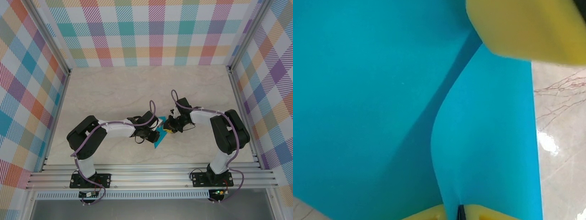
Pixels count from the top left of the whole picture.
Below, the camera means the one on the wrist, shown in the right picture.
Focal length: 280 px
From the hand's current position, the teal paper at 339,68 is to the left.
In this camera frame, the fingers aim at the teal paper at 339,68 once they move up.
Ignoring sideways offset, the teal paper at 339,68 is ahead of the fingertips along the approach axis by 0.9 centimeters.
